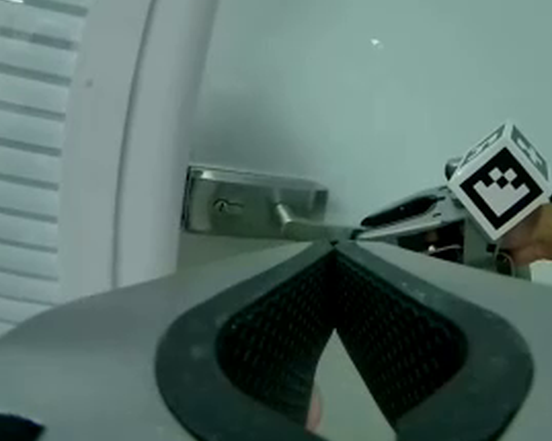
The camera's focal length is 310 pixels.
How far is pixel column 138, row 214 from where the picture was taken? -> 0.188 metres
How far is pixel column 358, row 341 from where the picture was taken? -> 0.108 metres
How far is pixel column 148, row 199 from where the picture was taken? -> 0.187 metres
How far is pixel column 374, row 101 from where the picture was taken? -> 0.277 metres
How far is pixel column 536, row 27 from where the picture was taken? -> 0.304 metres
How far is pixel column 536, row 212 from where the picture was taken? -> 0.232 metres
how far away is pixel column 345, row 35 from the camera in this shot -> 0.242 metres
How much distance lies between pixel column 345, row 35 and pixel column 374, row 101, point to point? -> 0.072 metres
